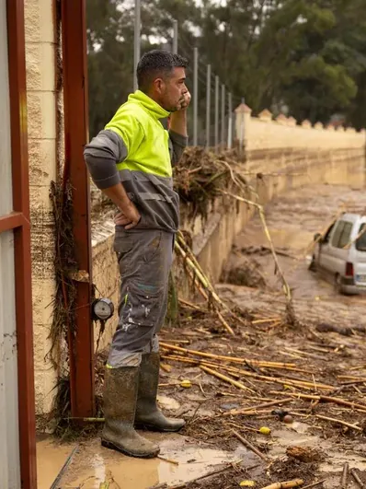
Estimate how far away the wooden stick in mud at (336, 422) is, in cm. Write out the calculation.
Edge pixels: (314, 415), (362, 430)
True size ≈ 33.2 cm
Size in the image = sqrt((362 - 314)^2 + (430 - 415)^2) = 50 px
Focal length ≈ 790 px
Distance from the camera = focal length * true size / size in the image = 790 * 33.2 / 50 = 524.6 cm
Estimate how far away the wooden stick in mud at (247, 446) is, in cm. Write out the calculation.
Edge pixels: (230, 430), (267, 460)
True size ≈ 28.0 cm
Size in the image = sqrt((267 - 230)^2 + (460 - 430)^2) = 48 px
Distance from the camera = focal length * true size / size in the image = 790 * 28.0 / 48 = 460.8 cm
